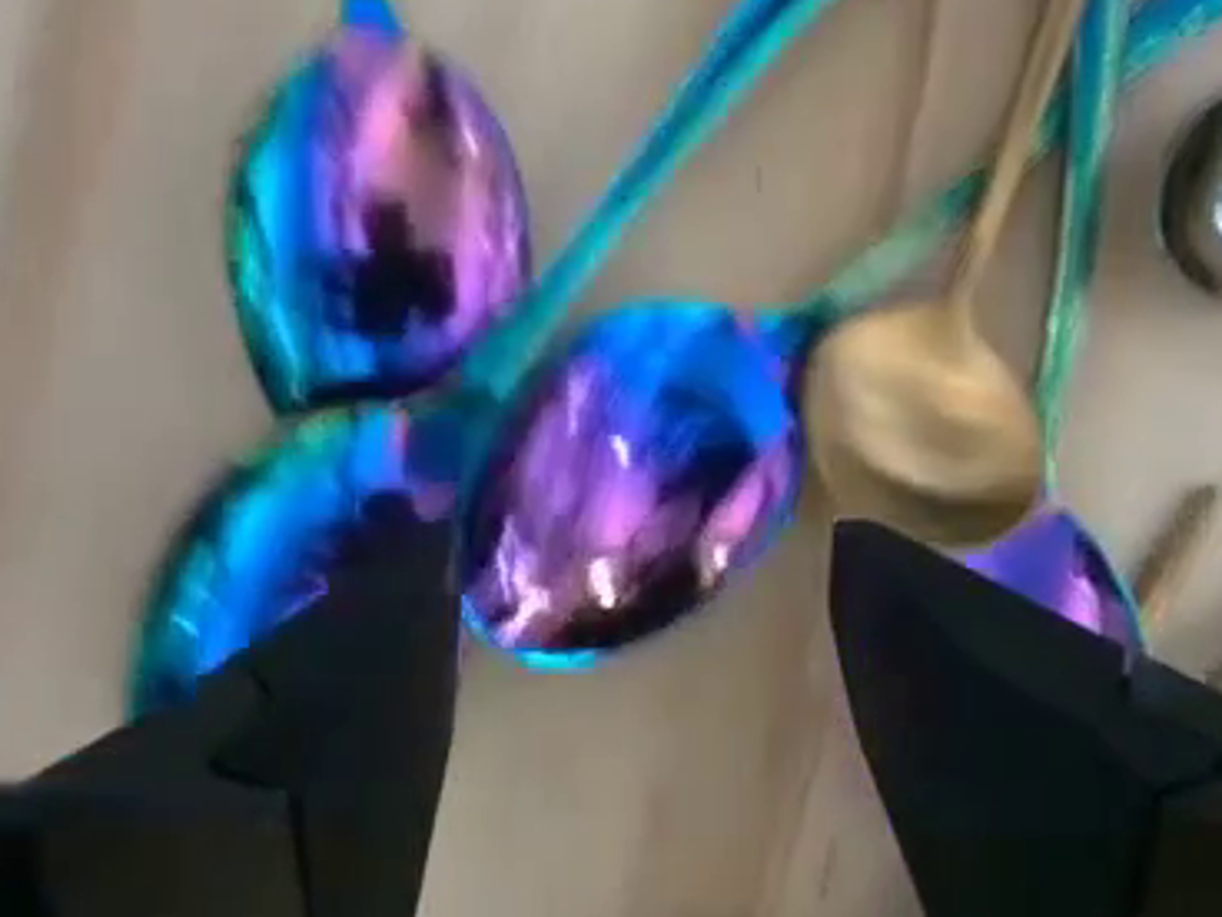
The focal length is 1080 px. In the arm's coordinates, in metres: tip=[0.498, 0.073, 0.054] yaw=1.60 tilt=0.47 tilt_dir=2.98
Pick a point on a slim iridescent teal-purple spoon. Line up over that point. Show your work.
Slim iridescent teal-purple spoon: pixel (629, 500)
Going straight down, the gripper lands at: (620, 548)
Error right in the picture ≈ 0.001 m
Error up in the picture ≈ 0.006 m
Picture right, in the arm's axes = (cos(yaw), sin(yaw)) = (cos(1.60), sin(1.60)) = (-0.029, 1.000)
Picture up, in the arm's axes = (-sin(yaw), cos(yaw)) = (-1.000, -0.029)
Move = error right × picture right + error up × picture up = 0.001 × (-0.029, 1.000) + 0.006 × (-1.000, -0.029) = (-0.006, 0.001) m
New position = tip + move = (0.498, 0.073) + (-0.006, 0.001) = (0.492, 0.074) m
Length of the move = √((-0.006)² + 0.001²) = 0.006 m
Lined up already (within 0.02 m)? 0.006 < 0.02, so yes
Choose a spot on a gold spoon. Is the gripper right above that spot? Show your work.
Gold spoon: pixel (918, 403)
Going straight down, the gripper lands at: (620, 548)
Error right in the picture ≈ 0.048 m
Error up in the picture ≈ 0.021 m
Picture right, in the arm's axes = (cos(yaw), sin(yaw)) = (cos(1.60), sin(1.60)) = (-0.029, 1.000)
Picture up, in the arm's axes = (-sin(yaw), cos(yaw)) = (-1.000, -0.029)
Move = error right × picture right + error up × picture up = 0.048 × (-0.029, 1.000) + 0.021 × (-1.000, -0.029) = (-0.022, 0.047) m
New position = tip + move = (0.498, 0.073) + (-0.022, 0.047) = (0.476, 0.120) m
Length of the move = √((-0.022)² + 0.047²) = 0.052 m
Lined up (within 0.02 m)? 0.052 ≥ 0.02, so no
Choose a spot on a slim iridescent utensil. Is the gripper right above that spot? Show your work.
Slim iridescent utensil: pixel (380, 453)
Going straight down, the gripper lands at: (620, 548)
Error right in the picture ≈ -0.032 m
Error up in the picture ≈ 0.012 m
Picture right, in the arm's axes = (cos(yaw), sin(yaw)) = (cos(1.60), sin(1.60)) = (-0.029, 1.000)
Picture up, in the arm's axes = (-sin(yaw), cos(yaw)) = (-1.000, -0.029)
Move = error right × picture right + error up × picture up = -0.032 × (-0.029, 1.000) + 0.012 × (-1.000, -0.029) = (-0.011, -0.032) m
New position = tip + move = (0.498, 0.073) + (-0.011, -0.032) = (0.487, 0.041) m
Length of the move = √((-0.011)² + (-0.032)²) = 0.034 m
Lined up (within 0.02 m)? 0.034 ≥ 0.02, so no
